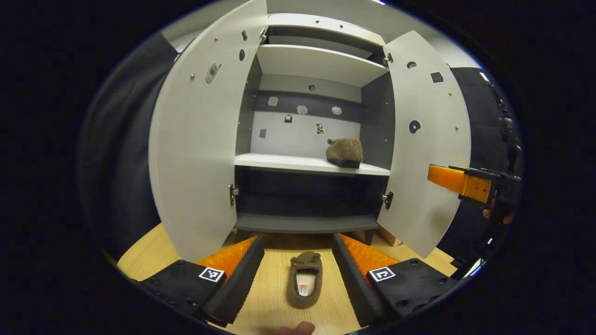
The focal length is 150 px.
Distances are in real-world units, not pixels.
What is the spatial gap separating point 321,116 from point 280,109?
19.9 centimetres

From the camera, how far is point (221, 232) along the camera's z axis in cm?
29.1

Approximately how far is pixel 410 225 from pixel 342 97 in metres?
0.687

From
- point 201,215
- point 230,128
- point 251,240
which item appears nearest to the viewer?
point 251,240

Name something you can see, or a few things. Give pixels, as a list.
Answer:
- floor shoe [304,284]

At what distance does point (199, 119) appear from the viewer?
0.617 ft

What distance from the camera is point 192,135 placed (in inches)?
7.00

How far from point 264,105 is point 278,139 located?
0.199 meters

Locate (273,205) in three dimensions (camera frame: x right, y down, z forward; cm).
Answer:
(-8.5, 14.4, 51.0)

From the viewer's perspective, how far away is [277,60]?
476mm

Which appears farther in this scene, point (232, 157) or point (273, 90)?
point (273, 90)

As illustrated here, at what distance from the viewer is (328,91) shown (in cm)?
63.2

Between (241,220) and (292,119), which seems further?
(292,119)

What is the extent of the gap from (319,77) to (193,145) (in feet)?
2.268

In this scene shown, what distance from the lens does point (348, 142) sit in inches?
13.27

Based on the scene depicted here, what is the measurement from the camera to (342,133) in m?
0.690

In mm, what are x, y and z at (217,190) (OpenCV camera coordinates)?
(-168, 49, 282)

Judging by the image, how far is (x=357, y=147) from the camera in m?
0.335
